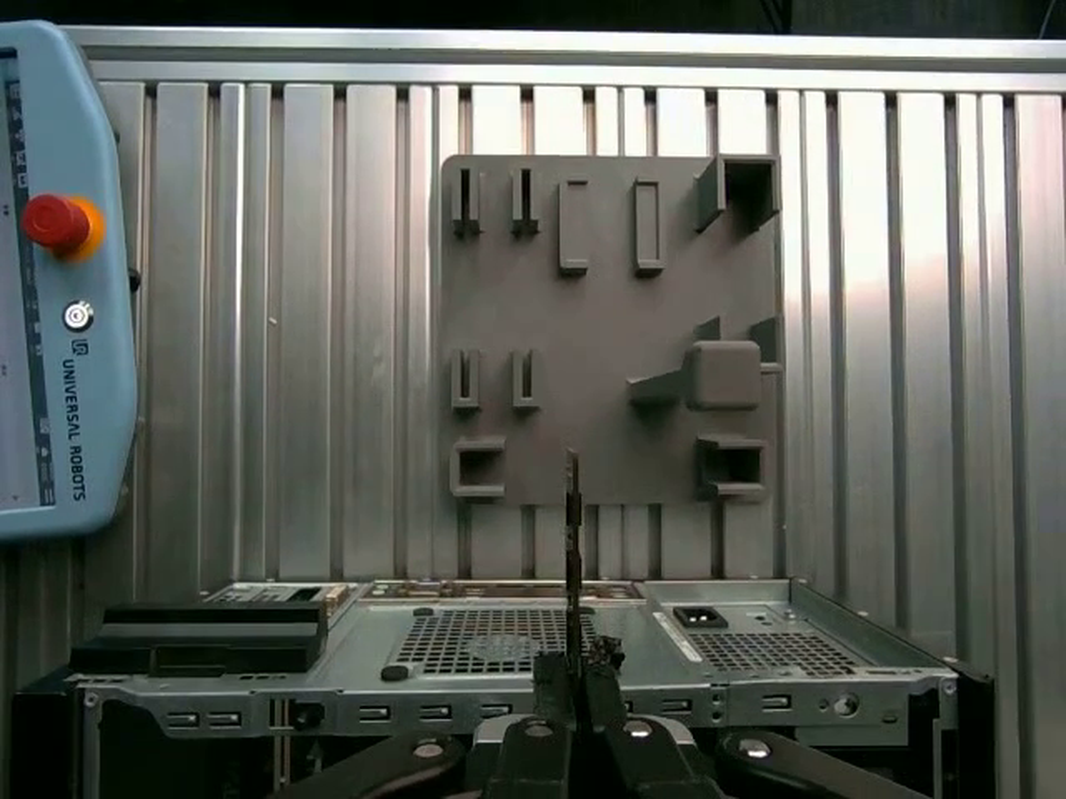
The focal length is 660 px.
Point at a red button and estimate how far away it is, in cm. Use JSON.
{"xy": [54, 220], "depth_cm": 34.8}
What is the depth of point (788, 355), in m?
0.42
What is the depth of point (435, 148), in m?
0.41
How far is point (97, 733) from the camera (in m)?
0.24
